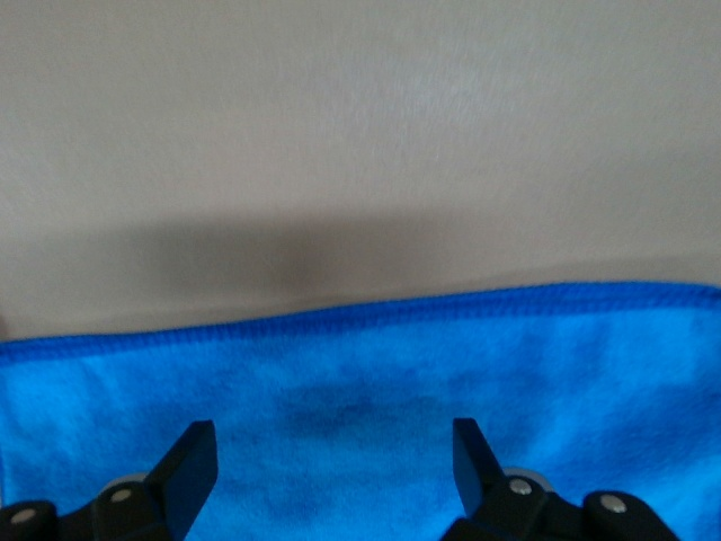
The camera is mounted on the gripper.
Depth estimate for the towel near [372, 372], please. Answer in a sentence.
The range from the camera to the towel near [372, 372] is 6.7 inches.

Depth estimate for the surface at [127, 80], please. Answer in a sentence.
The range from the camera to the surface at [127, 80] is 5.9 inches.

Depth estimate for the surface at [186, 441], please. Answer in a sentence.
The range from the camera to the surface at [186, 441] is 5.3 inches.

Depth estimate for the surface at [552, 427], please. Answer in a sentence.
The range from the camera to the surface at [552, 427] is 6.8 inches.

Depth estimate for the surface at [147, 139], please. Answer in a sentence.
The range from the camera to the surface at [147, 139] is 6.0 inches.

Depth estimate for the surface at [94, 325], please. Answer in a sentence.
The range from the camera to the surface at [94, 325] is 6.6 inches.

